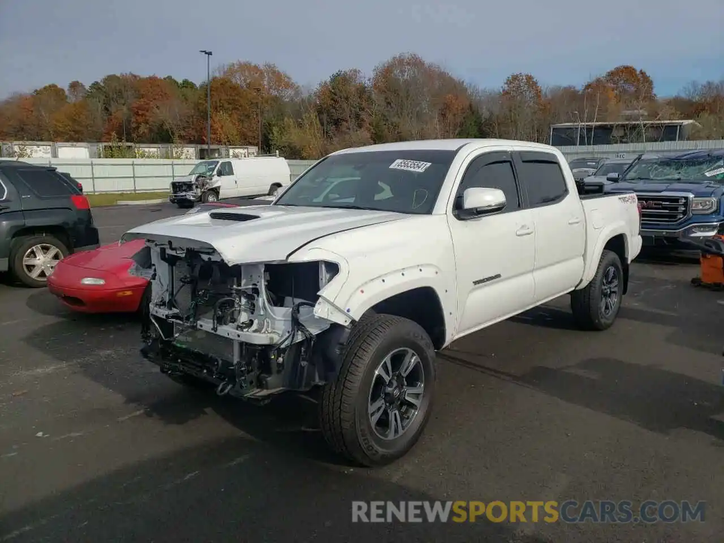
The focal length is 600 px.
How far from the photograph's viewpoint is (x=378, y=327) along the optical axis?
11.5ft

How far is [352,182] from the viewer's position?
4.88 meters

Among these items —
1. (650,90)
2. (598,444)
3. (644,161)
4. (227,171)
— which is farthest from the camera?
(650,90)

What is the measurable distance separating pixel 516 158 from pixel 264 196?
69.8 ft

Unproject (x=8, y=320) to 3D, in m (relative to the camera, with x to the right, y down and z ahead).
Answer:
(-4.09, 0.57, 6.95)

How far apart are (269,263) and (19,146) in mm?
43513

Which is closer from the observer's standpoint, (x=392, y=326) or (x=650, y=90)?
(x=392, y=326)

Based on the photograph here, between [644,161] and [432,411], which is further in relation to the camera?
[644,161]

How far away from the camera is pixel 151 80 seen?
74688 millimetres

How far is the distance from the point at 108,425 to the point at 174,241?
5.10 feet

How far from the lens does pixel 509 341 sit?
6.06 m

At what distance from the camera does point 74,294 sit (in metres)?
6.43

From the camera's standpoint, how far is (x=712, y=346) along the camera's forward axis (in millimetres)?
5914

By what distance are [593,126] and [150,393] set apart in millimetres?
54014

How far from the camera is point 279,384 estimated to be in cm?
332

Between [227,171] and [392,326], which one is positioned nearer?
[392,326]

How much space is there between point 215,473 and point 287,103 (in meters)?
63.8

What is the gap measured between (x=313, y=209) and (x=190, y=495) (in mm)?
2218

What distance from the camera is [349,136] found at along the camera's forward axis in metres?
50.1

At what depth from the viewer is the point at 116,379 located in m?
5.06

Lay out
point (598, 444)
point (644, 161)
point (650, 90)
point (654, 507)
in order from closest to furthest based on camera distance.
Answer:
point (654, 507) < point (598, 444) < point (644, 161) < point (650, 90)

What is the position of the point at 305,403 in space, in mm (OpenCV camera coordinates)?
(-428, 990, 4523)

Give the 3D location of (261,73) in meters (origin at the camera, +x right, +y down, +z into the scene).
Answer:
(-12.62, -24.77, 75.06)
